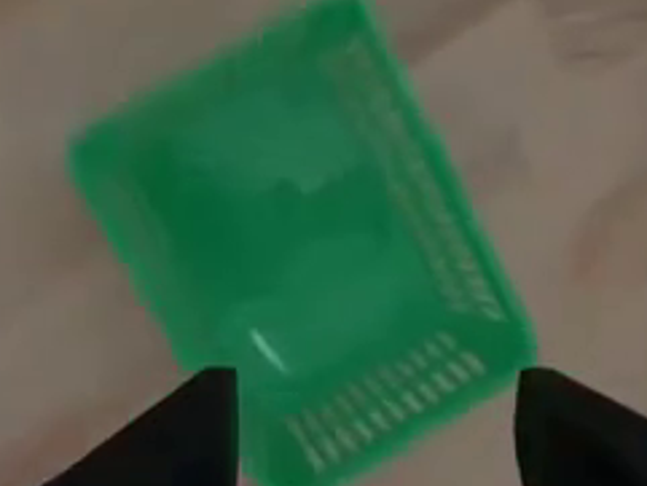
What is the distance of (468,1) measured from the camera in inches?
14.21

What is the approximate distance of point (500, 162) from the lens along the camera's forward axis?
37.3 centimetres

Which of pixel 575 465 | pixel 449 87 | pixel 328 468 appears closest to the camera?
pixel 575 465

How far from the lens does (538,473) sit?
0.314 feet

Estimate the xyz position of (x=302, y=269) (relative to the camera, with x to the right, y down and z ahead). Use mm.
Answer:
(-9, 11, 358)

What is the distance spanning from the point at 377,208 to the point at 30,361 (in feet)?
0.497

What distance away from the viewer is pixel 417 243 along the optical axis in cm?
35.9

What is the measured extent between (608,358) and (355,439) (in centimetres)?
13.6

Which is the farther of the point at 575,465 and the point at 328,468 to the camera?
the point at 328,468

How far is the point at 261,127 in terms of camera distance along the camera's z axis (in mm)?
346

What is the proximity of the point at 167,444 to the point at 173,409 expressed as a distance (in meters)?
0.010

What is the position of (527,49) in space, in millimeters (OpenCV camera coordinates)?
(86, -81, 369)

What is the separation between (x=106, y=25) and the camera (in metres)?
0.332

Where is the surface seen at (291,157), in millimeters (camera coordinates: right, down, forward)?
(-13, -34, 350)

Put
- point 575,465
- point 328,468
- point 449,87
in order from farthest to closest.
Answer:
point 449,87, point 328,468, point 575,465

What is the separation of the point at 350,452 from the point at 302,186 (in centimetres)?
10.7

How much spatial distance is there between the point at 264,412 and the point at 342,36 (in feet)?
0.490

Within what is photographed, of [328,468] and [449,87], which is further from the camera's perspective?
[449,87]

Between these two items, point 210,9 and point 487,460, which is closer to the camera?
point 210,9

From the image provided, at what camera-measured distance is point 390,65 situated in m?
0.299

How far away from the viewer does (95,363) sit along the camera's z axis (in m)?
0.345

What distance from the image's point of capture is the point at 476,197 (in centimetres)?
37.2

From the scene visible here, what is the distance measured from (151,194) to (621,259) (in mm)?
209
